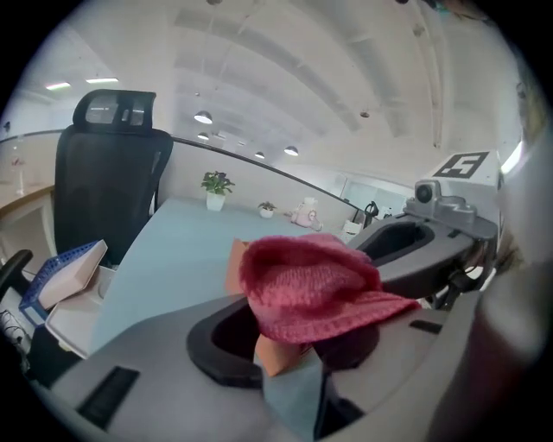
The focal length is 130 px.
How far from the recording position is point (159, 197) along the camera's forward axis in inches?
18.00

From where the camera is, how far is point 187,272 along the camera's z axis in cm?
18.1

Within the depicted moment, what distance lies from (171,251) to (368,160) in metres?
4.376

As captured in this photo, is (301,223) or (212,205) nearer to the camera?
(212,205)

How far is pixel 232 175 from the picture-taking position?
0.596 meters

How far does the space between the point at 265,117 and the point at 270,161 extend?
2013 mm

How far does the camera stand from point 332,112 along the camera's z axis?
2886mm

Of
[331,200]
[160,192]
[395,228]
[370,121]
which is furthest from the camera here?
[370,121]

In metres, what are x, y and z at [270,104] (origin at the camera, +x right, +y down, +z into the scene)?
(-0.246, -3.580, 3.146)

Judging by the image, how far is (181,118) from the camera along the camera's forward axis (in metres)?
3.458

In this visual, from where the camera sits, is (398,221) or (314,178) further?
(314,178)

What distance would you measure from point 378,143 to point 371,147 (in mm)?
246

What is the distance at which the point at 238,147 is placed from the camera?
5.204 metres

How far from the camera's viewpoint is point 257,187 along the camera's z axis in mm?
690

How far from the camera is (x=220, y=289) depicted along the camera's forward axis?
0.180 meters

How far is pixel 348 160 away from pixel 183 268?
4.510 meters

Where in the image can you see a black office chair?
(108, 173)

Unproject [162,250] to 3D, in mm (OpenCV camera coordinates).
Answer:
(-218, 53, 197)
